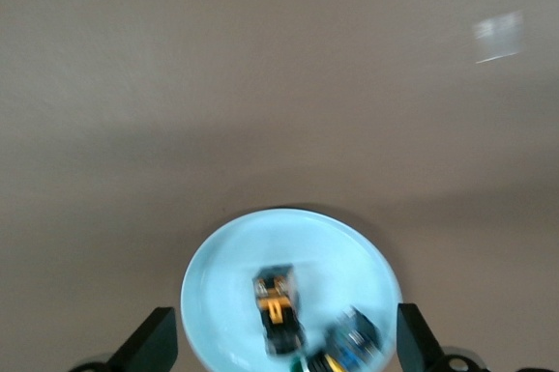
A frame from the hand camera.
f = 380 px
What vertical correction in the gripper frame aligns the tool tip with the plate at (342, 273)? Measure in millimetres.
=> It's 38 millimetres down in the gripper's frame.
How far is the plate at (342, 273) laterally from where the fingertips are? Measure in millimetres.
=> 36 millimetres right, more or less.
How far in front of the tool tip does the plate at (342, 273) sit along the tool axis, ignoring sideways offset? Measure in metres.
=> Around 0.152 metres forward.
